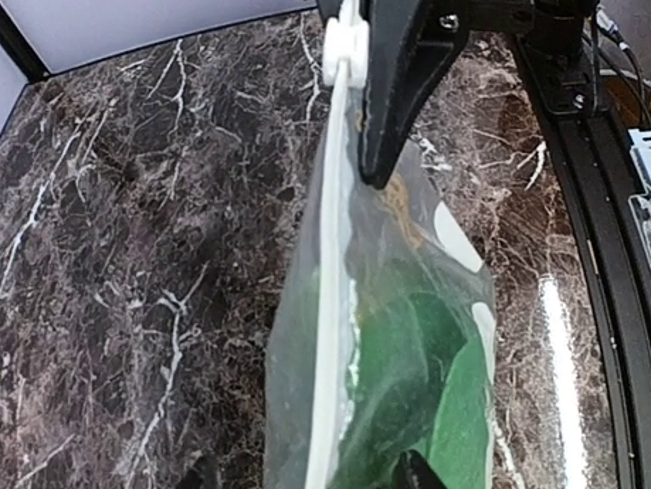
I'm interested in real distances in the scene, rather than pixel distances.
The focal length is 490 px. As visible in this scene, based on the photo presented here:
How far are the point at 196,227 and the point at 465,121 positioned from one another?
10.69 inches

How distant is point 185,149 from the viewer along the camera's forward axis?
0.495m

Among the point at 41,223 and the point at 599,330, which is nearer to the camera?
the point at 599,330

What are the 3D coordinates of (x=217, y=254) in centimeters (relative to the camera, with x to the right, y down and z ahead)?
(-9.5, 0.9, 42.1)

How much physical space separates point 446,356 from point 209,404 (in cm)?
27.7

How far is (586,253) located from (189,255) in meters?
0.339

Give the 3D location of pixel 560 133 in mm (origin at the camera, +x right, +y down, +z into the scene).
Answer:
(218, -99, 405)

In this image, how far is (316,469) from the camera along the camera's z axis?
0.083 metres

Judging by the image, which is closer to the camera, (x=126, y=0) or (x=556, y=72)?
(x=556, y=72)

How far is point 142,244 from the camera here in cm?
44.5

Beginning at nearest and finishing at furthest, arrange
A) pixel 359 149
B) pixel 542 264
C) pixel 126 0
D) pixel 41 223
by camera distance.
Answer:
1. pixel 359 149
2. pixel 542 264
3. pixel 41 223
4. pixel 126 0

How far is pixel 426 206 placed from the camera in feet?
0.524

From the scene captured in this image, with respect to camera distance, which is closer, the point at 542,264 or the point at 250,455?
the point at 250,455

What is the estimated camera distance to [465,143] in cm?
42.4

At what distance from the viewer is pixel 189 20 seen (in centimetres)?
66.1

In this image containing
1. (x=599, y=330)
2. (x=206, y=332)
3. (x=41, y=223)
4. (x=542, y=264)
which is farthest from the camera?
(x=41, y=223)

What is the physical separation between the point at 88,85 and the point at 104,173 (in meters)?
0.195

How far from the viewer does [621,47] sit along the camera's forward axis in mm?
411

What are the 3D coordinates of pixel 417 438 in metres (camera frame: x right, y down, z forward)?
(0.022, 0.046, 0.107)

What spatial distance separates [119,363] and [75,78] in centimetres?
46.6

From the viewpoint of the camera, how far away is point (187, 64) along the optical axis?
0.572 meters

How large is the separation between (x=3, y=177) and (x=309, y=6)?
1.576 feet

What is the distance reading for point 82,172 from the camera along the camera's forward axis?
0.516 metres
